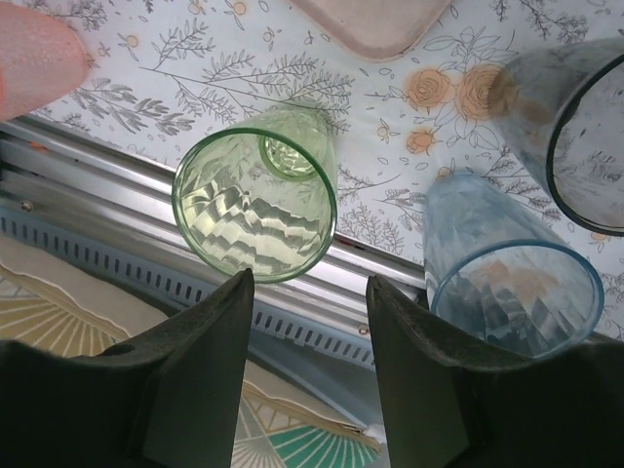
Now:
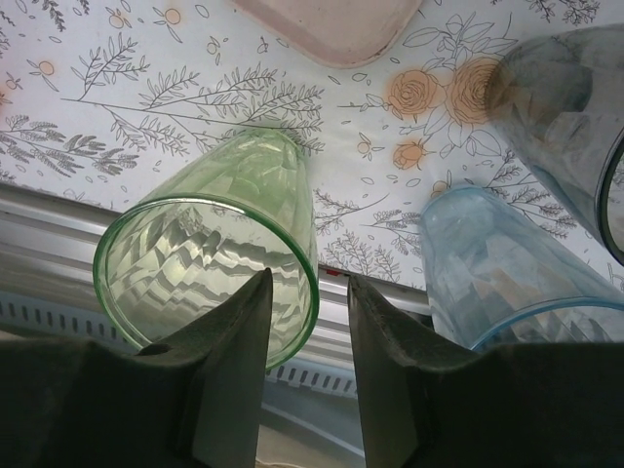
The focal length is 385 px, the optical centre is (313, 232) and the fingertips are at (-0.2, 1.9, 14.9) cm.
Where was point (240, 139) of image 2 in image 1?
[280, 115]
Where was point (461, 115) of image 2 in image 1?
[467, 111]
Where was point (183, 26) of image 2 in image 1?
[247, 17]
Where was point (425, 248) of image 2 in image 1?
[427, 225]
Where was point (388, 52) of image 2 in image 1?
[410, 52]
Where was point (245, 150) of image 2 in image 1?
[283, 124]
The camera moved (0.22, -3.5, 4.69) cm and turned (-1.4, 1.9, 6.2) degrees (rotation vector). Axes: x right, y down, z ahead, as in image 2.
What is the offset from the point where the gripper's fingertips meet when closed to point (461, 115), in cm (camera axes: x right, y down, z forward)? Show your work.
Match in image 1: (467, 111)
Lens distortion: small
With the camera's turn undone = (467, 111) rotated by (1.4, -1.9, -6.2) degrees = (439, 87)
Parallax in y = 87 − 115 = -28 px
Pixels from centre = 87 − 232 = -145 px
Depth = (focal length × move down − pixels from centre × move ahead) ÷ parallax = (385 × (-3.5) − (-145) × 4.69) ÷ (-28) = (-1347.5 − (-680.05)) ÷ (-28) = -667.45 ÷ (-28) = 23.8 cm
Right of the camera = (x − centre x) × depth ÷ focal length = (461 − 313) × 23.8 ÷ 385 = 9.1 cm
Down from the camera = (y − centre y) × depth ÷ focal length = (115 − 232) × 23.8 ÷ 385 = -7.2 cm
Offset = (right, down, depth) − fingertips = (9.1, -7.2, 23.8) − (-0.2, 1.9, 14.9) = (9.3, -9.1, 8.9) cm
Is that point where the fingertips would close? no
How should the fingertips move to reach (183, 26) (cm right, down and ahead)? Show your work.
Match in image 1: (247, 17)
Lens distortion: small
With the camera's turn undone = (247, 17) rotated by (1.4, -1.9, -6.2) degrees = (209, 12)
Parallax in x = 209 − 183 = 26 px
Pixels from centre = 209 − 313 = -104 px
Depth = (focal length × move right − pixels from centre × move ahead) ÷ parallax = (385 × 0.22 − (-104) × 4.69) ÷ 26 = (84.7 − (-487.76)) ÷ 26 = 572.46 ÷ 26 = 22.0 cm
Right of the camera = (x − centre x) × depth ÷ focal length = (183 − 313) × 22.0 ÷ 385 = -7.4 cm
Down from the camera = (y − centre y) × depth ÷ focal length = (26 − 232) × 22.0 ÷ 385 = -11.8 cm
Offset = (right, down, depth) − fingertips = (-7.4, -11.8, 22.0) − (-0.2, 1.9, 14.9) = (-7.2, -13.7, 7.1) cm
Is that point where the fingertips would close? no
